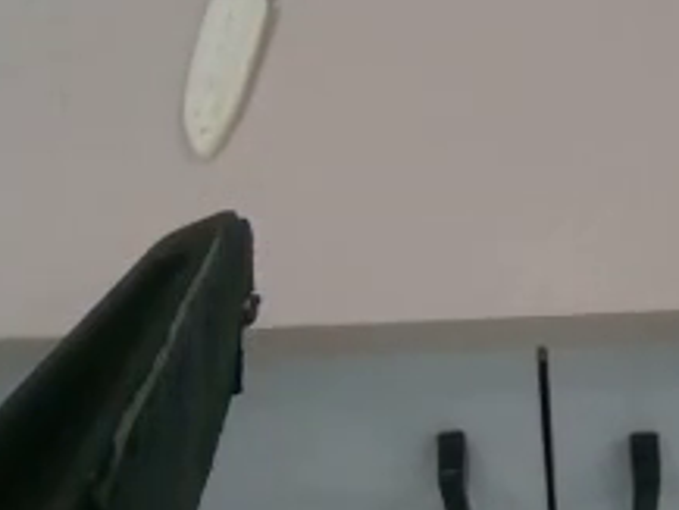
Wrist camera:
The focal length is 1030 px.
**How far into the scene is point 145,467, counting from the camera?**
4.0in.

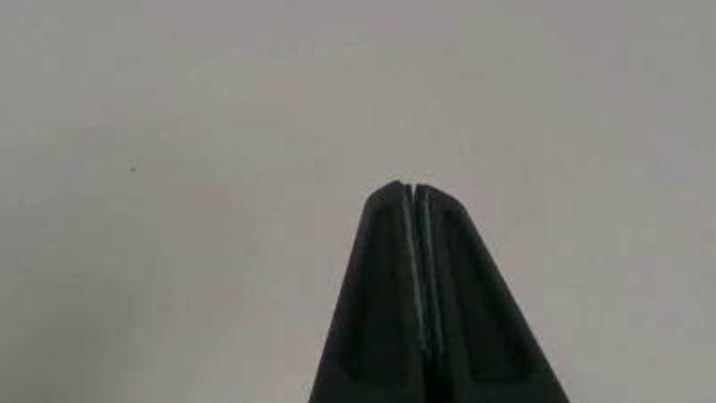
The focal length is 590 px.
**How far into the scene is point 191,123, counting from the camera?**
15.0in.

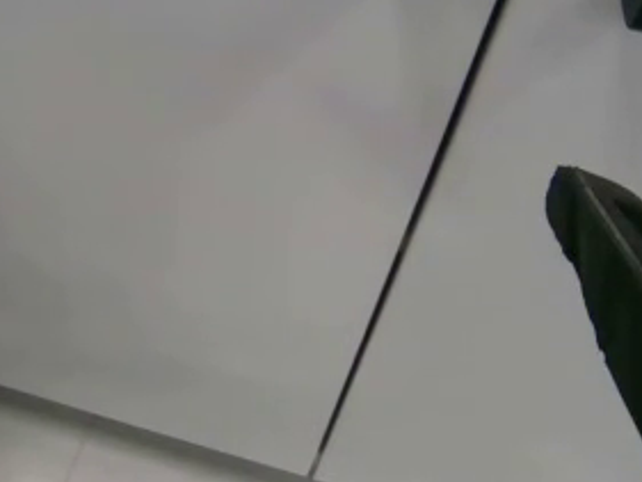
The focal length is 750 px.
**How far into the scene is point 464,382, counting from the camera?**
18.8in.

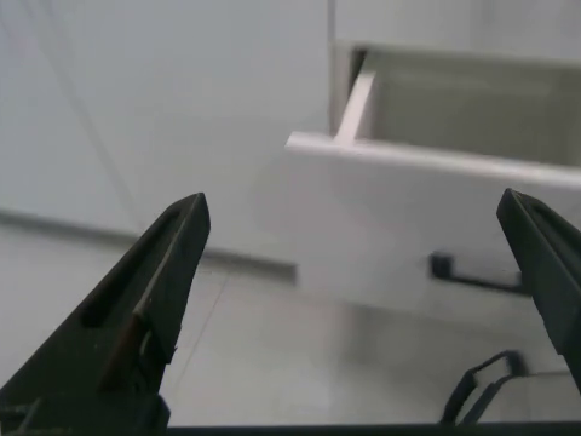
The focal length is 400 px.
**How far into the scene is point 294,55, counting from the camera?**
18.4in.

